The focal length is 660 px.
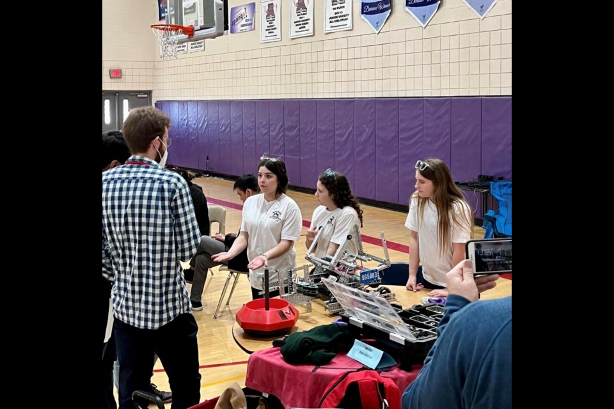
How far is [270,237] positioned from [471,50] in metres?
6.82

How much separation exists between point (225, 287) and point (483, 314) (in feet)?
17.1

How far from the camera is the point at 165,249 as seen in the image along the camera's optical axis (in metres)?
3.08

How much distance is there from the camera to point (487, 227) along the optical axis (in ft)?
32.0

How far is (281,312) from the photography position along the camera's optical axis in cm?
357

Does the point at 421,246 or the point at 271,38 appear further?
the point at 271,38

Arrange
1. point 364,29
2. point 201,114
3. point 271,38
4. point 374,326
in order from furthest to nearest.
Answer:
point 201,114 > point 271,38 > point 364,29 > point 374,326

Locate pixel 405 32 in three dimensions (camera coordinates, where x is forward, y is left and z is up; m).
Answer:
(11.81, -1.78, 3.10)

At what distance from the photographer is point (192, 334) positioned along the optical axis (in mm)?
3285

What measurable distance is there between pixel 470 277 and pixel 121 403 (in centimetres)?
219

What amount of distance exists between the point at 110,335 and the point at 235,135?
529 inches

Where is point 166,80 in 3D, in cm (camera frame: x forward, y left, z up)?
(1977, 422, 372)

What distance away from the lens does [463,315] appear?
153 centimetres

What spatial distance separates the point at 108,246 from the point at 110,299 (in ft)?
1.24

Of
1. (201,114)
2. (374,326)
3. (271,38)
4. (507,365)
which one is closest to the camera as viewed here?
(507,365)

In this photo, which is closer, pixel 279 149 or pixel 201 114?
pixel 279 149

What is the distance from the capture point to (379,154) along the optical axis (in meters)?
12.5

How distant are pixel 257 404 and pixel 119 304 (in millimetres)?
833

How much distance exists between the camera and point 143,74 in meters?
20.0

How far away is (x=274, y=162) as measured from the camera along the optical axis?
5039 mm

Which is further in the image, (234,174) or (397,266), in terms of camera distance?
(234,174)

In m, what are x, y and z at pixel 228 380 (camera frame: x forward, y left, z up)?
(4.77, 0.57, -1.28)

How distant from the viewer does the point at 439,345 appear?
1.63m
